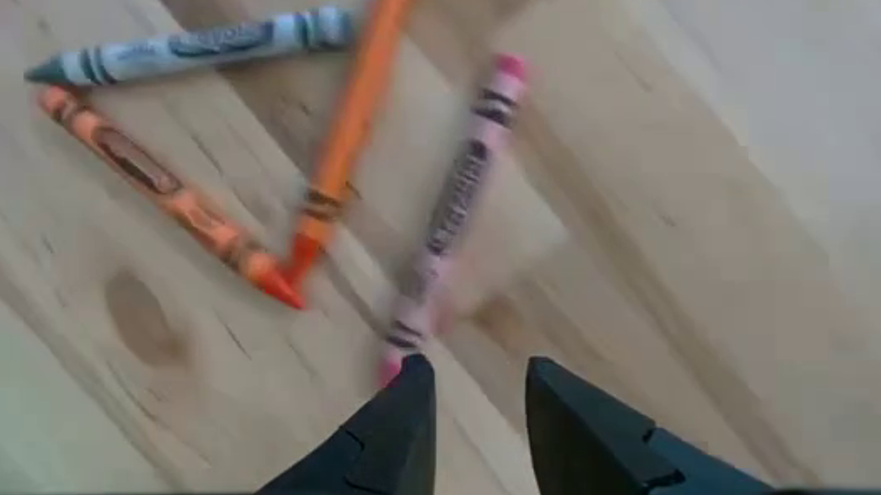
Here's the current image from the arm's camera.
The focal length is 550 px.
Q: Pushing the grey-white crayon at (316, 29) away from the pink crayon at (495, 104): left or right, camera view?
A: Left.
Q: Compared with the pink crayon at (495, 104), does the grey-white crayon at (316, 29) have more room between it and the photo's top edge?
A: No.
